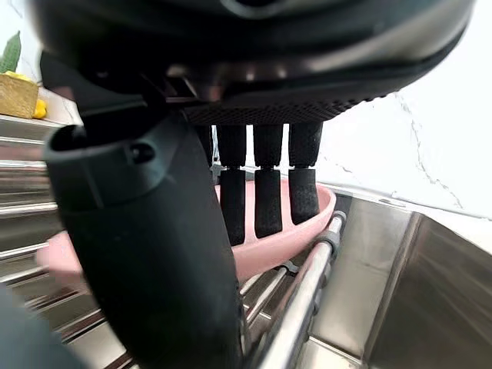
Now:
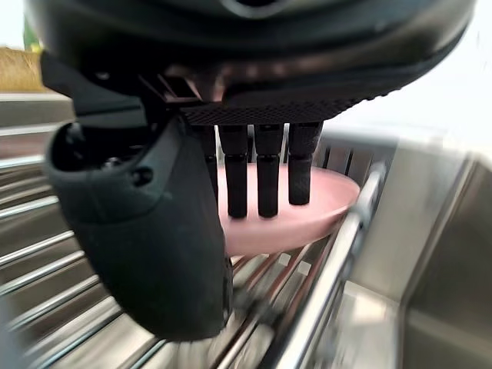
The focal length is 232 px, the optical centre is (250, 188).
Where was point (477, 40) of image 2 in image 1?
[414, 112]
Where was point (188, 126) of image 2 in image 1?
on the gripper
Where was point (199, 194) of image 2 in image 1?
on the gripper
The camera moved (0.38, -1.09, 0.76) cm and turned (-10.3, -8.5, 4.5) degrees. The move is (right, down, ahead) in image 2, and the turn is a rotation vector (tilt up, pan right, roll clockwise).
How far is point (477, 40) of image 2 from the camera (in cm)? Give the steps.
Same point in image 1: (414, 112)
Lens distortion: too large to triangulate
Depth by eye ≈ 30.1 cm
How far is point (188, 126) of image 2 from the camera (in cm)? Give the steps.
Same point in image 1: it moves with the camera, so can't triangulate
Depth by eye ≈ 6.0 cm
